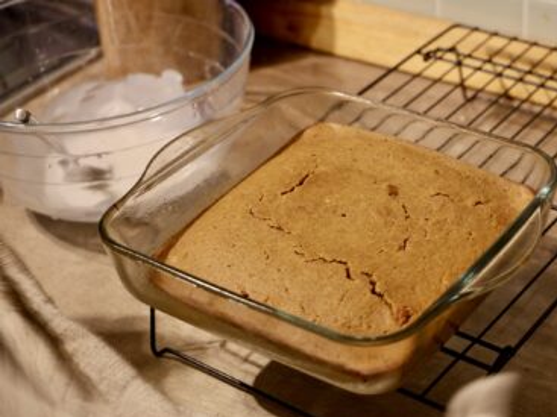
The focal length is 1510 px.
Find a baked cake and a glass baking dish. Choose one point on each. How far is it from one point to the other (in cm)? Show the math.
Baked cake: at (349, 229), depth ≈ 84.6 cm
Glass baking dish: at (260, 320), depth ≈ 80.1 cm
Offset across the image ≈ 6.7 cm
Depth offset = 84.6 − 80.1 = 4.5 cm
Straight-line distance = √(offset across the image² + depth offset²) = √(6.7² + 4.5²) = 8.1 cm
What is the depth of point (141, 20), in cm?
117.5
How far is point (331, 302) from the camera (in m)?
0.805
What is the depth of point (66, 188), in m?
1.027
